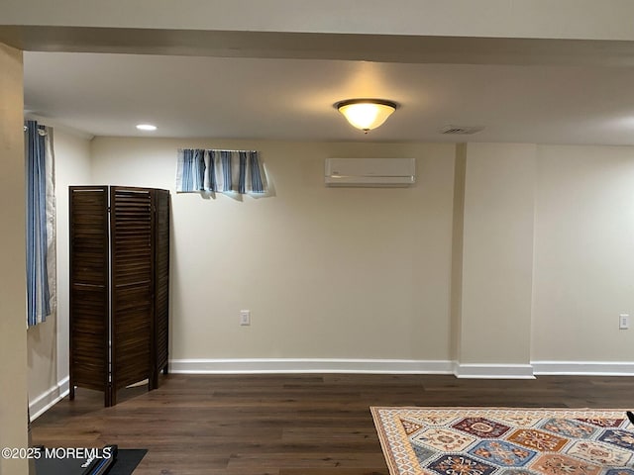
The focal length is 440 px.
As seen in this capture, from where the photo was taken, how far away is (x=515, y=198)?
4070 mm

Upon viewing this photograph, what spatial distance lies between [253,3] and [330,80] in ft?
3.66

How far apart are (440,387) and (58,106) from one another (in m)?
3.62

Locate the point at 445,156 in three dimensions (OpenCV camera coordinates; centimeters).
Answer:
(120, -76, 415)

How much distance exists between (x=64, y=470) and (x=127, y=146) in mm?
2857

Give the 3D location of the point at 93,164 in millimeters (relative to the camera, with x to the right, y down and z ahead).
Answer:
(-2015, -657, 4000)

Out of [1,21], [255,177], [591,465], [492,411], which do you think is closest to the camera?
[1,21]

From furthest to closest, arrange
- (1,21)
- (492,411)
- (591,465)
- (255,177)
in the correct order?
1. (255,177)
2. (492,411)
3. (591,465)
4. (1,21)

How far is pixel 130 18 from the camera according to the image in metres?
1.09

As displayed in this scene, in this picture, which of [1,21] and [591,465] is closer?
[1,21]

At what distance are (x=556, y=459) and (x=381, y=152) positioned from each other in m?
2.72

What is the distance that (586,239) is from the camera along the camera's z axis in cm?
422

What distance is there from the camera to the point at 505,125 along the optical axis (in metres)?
3.21

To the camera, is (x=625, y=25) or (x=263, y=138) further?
(x=263, y=138)

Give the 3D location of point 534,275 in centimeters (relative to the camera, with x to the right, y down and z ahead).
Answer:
(207, 36, 421)

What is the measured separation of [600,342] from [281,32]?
451cm

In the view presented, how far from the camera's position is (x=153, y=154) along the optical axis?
4.02 metres

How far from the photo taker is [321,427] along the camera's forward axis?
3109 millimetres

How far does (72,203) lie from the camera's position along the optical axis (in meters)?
3.35

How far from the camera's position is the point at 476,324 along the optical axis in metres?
4.11

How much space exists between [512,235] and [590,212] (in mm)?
826

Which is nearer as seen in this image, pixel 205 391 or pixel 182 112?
pixel 182 112

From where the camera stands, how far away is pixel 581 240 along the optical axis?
166 inches
